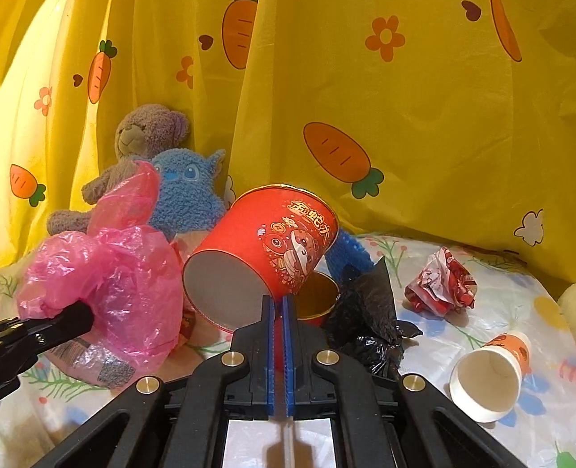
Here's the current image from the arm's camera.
**Now find how far the point at (x=451, y=188) is from the point at (x=383, y=146). Measure in centimetres.**
Straight-line distance, the point at (x=383, y=146) to the point at (x=451, y=188): 13.4 cm.

**What depth does the camera see the point at (x=450, y=55) at in centimetres?**
The distance between the lens and the point at (x=450, y=55) is 27.2 cm.

**Has the point at (x=451, y=188) got more than 20 cm of space between it and the camera?**
yep

**Please report the distance between the lens and the point at (x=383, y=146). Measure in centimetres.**
Along the camera's viewing axis, the point at (x=383, y=146) is 42.8 cm out.

**depth from camera for the point at (x=339, y=337)
Measure in centimetres.**
From where the picture was taken, the point at (x=339, y=337) is about 23.1 cm away.

